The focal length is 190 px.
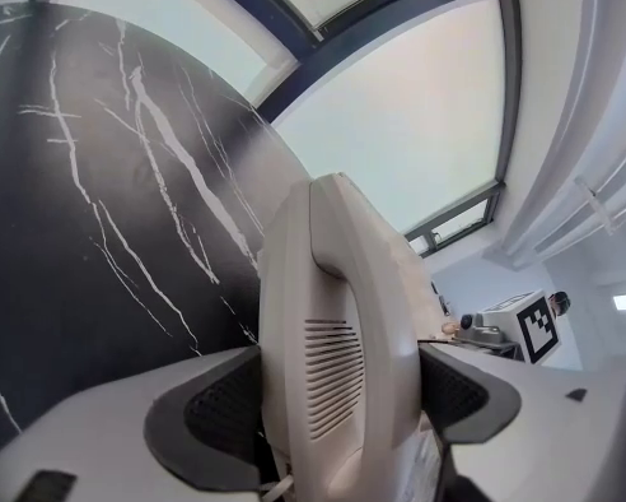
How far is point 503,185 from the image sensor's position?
46.83 inches

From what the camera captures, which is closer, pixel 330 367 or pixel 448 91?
pixel 330 367

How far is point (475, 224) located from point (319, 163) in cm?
221.7

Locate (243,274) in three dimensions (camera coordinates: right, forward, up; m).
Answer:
(-0.055, 0.150, -0.018)

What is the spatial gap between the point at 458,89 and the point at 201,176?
1139 millimetres

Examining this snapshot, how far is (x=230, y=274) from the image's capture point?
0.465 feet

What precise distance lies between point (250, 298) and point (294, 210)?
7.7 centimetres

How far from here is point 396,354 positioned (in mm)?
78

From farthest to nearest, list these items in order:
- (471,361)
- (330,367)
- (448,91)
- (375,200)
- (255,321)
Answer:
(375,200)
(448,91)
(255,321)
(330,367)
(471,361)

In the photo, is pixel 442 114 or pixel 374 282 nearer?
pixel 374 282

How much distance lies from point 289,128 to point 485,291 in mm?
3445

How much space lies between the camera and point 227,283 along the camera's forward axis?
0.444ft

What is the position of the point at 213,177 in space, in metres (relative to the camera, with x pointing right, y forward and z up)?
(-0.097, 0.172, 0.069)

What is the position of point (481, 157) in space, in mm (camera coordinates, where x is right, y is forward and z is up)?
(1203, 998, 703)

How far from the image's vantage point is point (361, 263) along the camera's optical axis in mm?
90

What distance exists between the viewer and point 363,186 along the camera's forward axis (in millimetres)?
1119

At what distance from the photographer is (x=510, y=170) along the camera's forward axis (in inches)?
39.24

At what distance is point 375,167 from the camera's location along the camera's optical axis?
0.998 m

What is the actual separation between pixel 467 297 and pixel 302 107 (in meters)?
3.369

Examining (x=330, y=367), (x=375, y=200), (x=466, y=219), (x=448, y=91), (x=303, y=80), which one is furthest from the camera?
(x=466, y=219)

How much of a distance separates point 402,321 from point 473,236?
274.9cm

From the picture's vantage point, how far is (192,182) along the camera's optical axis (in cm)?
15.1

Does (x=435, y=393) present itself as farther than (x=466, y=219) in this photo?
No
